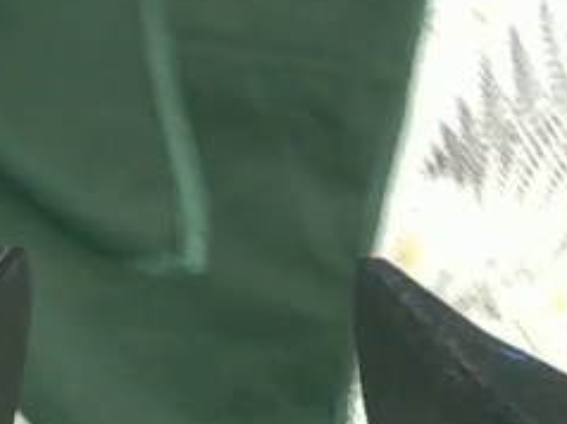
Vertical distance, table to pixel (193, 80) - 0.0 centimeters
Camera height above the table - 21.9 centimeters
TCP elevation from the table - 10.4 centimeters
